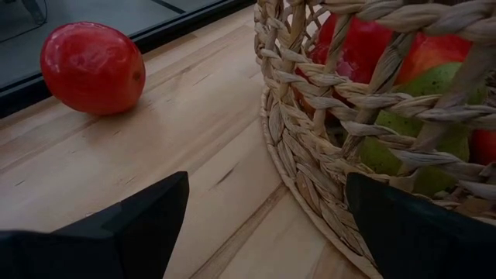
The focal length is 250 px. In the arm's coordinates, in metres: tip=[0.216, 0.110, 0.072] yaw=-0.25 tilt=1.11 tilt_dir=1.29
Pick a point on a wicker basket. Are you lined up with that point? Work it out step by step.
Wicker basket: pixel (298, 154)
Spot straight below the gripper: (259, 250)
Error right in the image ≈ 0.034 m
Error up in the image ≈ 0.076 m
Image right, in the arm's axes = (cos(yaw), sin(yaw)) = (cos(-0.25), sin(-0.25)) = (0.969, -0.247)
Image up, in the arm's axes = (-sin(yaw), cos(yaw)) = (0.247, 0.969)
Move = error right × image right + error up × image up = 0.034 × (0.969, -0.247) + 0.076 × (0.247, 0.969) = (0.052, 0.065) m
Target = tip + move = (0.216, 0.110) + (0.052, 0.065) = (0.268, 0.175) m
Distance to move = √(0.052² + 0.065²) = 0.083 m
Lined up (within 0.02 m)? 0.083 ≥ 0.02, so no
